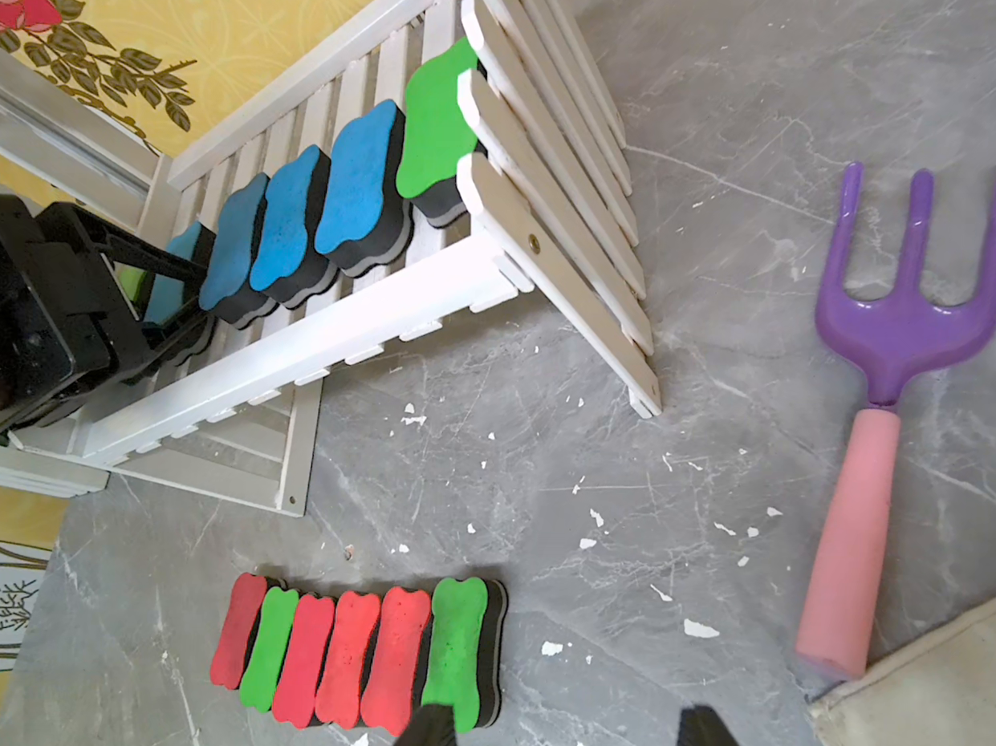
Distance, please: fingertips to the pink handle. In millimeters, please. 170
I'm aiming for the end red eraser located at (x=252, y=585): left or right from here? left
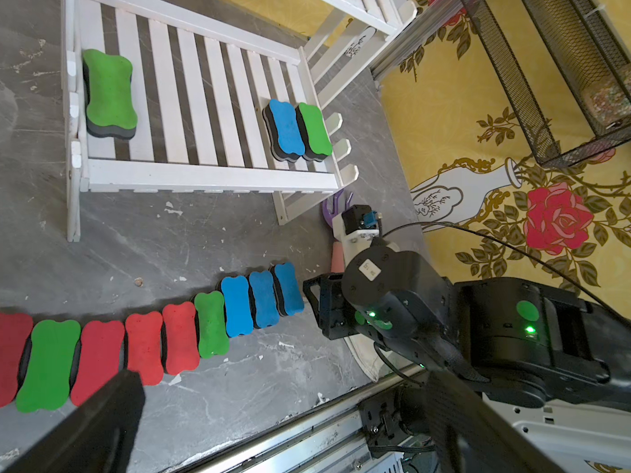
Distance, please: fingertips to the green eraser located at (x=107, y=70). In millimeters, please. 276
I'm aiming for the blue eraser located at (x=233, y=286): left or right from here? left
